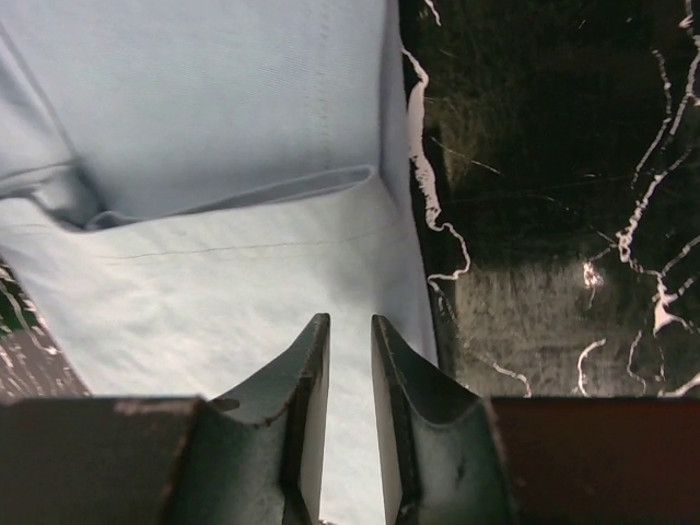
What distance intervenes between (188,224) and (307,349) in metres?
0.096

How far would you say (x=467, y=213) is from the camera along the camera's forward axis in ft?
0.469

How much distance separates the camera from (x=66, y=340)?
0.280 metres

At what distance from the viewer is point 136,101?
171 mm

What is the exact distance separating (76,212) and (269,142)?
0.110 meters

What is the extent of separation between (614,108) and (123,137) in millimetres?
182

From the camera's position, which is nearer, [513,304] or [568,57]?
[568,57]

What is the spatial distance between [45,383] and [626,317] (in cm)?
47.8

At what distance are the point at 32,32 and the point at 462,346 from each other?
0.218m

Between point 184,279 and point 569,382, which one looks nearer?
point 569,382

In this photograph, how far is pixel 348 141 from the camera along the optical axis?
144mm

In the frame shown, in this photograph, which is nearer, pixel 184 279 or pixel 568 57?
pixel 568 57

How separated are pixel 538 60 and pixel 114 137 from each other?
0.551ft

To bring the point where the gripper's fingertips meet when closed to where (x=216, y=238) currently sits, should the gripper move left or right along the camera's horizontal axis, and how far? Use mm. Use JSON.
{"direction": "left", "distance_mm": 55}

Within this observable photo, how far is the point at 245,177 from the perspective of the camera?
166 millimetres

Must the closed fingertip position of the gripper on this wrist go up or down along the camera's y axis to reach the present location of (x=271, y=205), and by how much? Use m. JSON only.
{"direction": "up", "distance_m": 0.042}

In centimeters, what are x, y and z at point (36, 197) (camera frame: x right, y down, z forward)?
(-14.8, -3.3, 19.8)

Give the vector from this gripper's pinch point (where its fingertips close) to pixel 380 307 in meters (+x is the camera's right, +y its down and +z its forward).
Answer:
(0.012, -0.004, 0.018)

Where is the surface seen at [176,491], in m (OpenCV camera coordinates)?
(-0.013, 0.017, 0.032)

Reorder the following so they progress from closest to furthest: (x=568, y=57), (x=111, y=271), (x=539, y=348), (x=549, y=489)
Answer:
1. (x=549, y=489)
2. (x=568, y=57)
3. (x=539, y=348)
4. (x=111, y=271)

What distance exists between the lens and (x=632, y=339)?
0.139 meters

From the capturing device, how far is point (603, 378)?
0.150 m

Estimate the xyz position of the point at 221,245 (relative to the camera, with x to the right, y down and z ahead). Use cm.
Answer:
(-5.5, -0.9, 17.7)

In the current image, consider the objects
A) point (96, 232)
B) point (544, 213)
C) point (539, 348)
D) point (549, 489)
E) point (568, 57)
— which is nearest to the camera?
point (549, 489)

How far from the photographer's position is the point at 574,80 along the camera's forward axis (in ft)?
0.368

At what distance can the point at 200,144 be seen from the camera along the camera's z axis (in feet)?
0.549

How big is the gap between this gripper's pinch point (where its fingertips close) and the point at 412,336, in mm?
33
